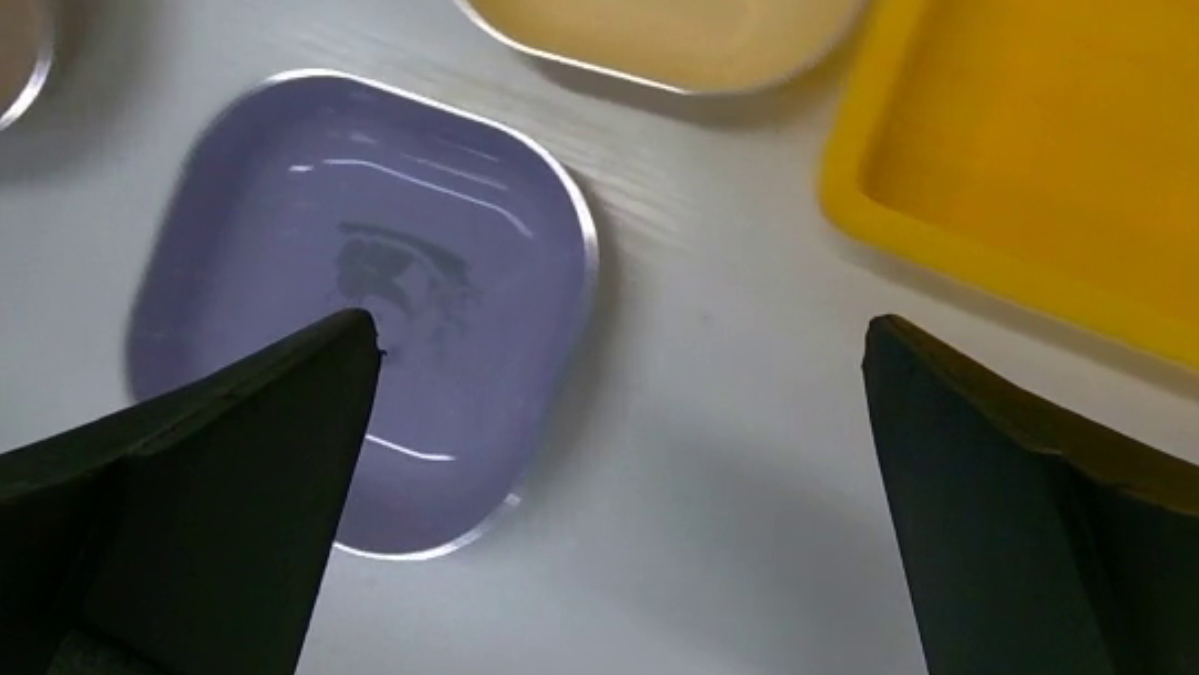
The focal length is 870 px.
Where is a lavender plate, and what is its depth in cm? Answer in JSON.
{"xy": [332, 193], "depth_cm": 31.3}
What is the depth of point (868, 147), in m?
0.243
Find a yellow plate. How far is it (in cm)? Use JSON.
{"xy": [1089, 118], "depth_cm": 29.3}
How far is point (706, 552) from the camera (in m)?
0.295
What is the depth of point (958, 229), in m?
0.294
